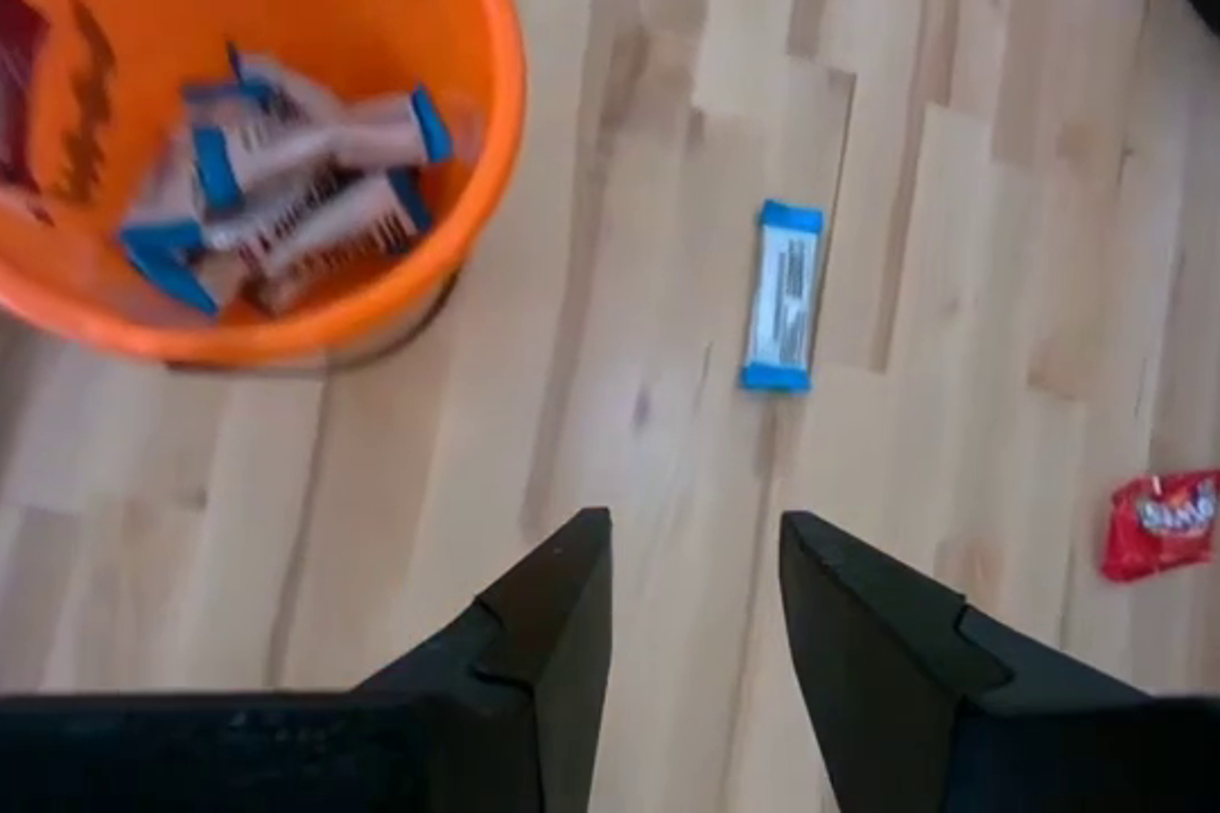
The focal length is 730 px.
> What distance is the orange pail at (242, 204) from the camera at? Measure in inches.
Looks like 10.6in.
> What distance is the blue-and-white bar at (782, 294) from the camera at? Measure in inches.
Looks like 14.3in.
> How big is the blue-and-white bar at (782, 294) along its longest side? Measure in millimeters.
Roughly 96mm at its longest.
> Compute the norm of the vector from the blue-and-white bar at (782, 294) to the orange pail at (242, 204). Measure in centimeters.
24.0cm or so.
